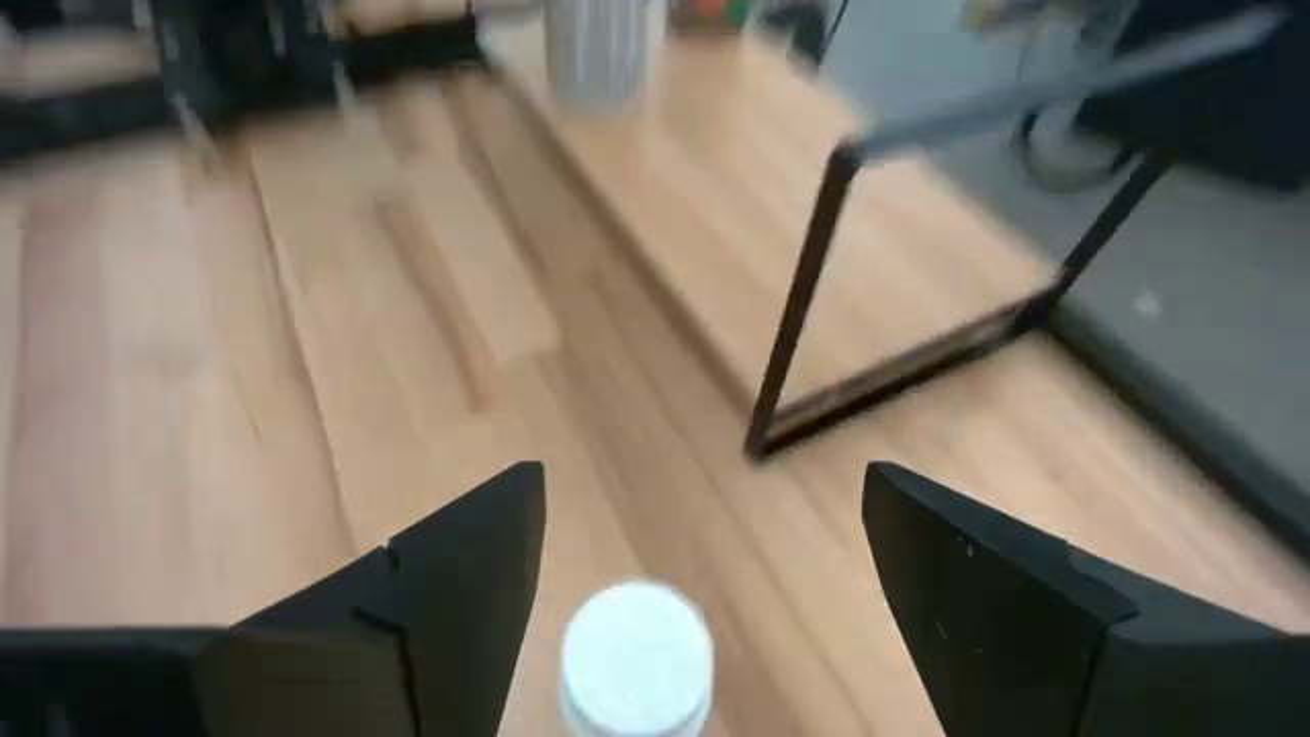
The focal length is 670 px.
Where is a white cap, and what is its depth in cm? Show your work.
Position in the image: (639, 645)
Endpoints: (563, 659), (711, 659)
Size in pixels = 711 − 563 = 148 px
Real size ≈ 4.1 cm
Distance from the camera = focal length × real size ÷ size in pixels = 670 × 4.1 ÷ 148 = 18.6 cm
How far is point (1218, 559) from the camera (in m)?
0.31
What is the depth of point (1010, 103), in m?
0.22
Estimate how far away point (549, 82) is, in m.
0.44
